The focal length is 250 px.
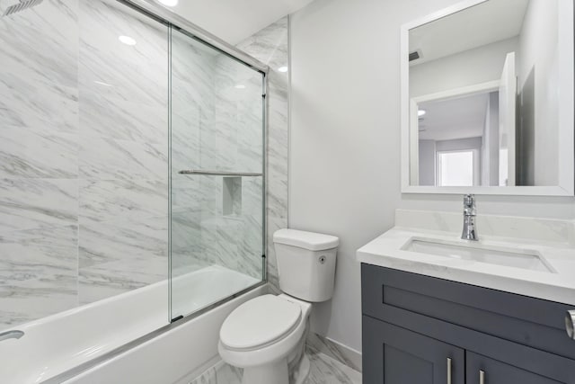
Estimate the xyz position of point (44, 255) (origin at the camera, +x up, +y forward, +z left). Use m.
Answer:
(-0.35, 1.39, 1.35)

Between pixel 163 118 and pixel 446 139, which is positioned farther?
pixel 163 118

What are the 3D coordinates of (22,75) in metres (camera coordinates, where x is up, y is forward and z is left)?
(0.62, 1.32, 1.39)

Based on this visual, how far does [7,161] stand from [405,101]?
6.84 feet

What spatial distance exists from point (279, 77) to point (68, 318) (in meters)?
2.03

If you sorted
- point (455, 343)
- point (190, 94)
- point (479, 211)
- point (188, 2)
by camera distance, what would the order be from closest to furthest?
point (455, 343) → point (479, 211) → point (190, 94) → point (188, 2)

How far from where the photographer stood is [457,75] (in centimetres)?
123

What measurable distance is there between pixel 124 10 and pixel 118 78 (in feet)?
1.51

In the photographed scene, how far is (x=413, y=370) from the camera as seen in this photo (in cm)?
84

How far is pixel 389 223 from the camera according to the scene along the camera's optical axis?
1.41 m

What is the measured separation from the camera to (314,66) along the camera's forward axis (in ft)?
5.56

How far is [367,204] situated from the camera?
4.85 ft

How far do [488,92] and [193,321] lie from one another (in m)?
1.89

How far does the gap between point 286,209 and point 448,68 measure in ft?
4.13

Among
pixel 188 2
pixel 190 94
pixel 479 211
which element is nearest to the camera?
pixel 479 211

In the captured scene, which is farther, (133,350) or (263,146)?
(263,146)

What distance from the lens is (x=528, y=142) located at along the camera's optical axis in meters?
1.06

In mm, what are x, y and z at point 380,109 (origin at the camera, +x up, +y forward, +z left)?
(467, 1419, -526)

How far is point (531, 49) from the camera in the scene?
3.45 feet

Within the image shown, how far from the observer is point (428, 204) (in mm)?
1290

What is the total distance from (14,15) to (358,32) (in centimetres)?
184

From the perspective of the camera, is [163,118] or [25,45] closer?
[25,45]

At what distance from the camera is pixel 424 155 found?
131cm
